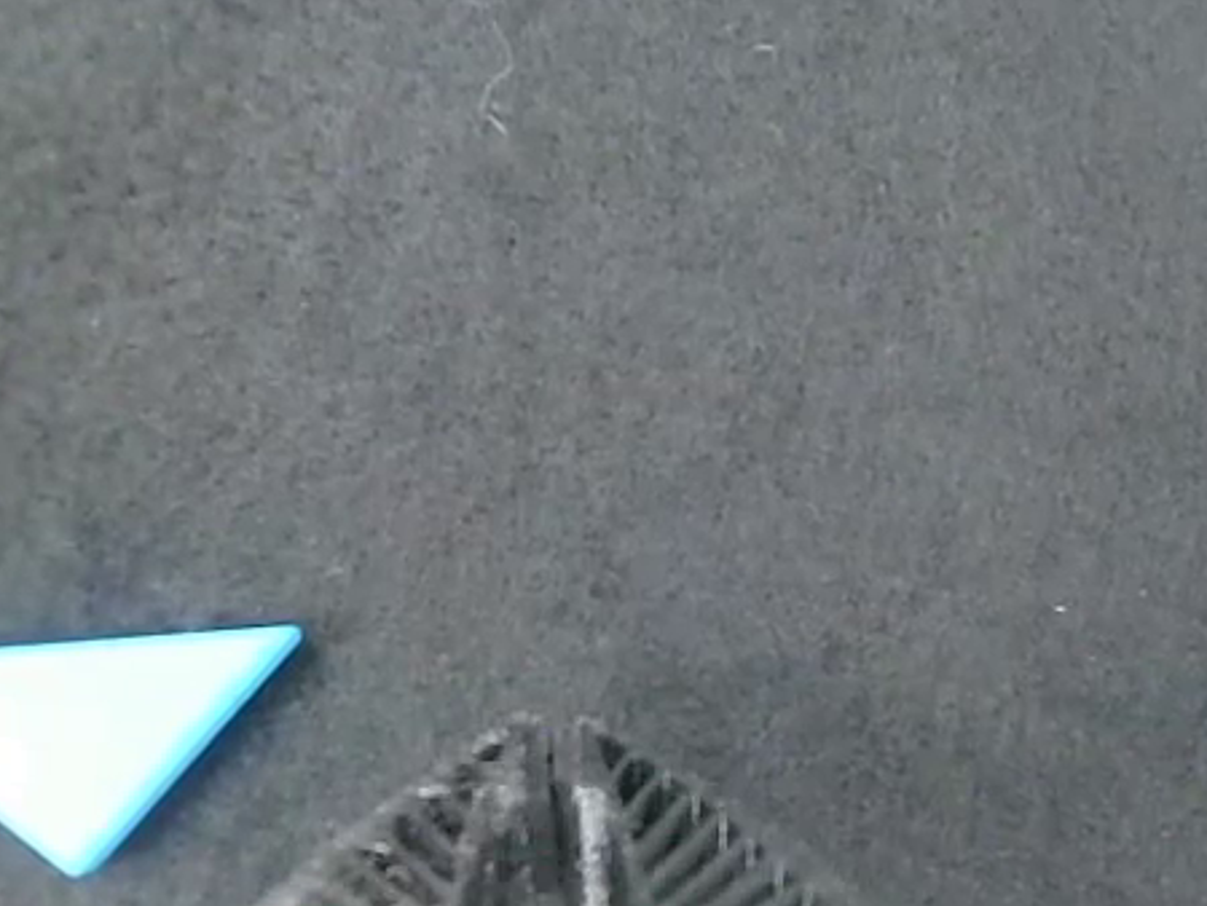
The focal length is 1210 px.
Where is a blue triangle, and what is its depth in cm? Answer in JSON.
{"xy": [65, 735], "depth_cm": 12.8}
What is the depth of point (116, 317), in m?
0.14
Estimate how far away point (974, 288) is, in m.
0.16
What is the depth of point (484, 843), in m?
0.11
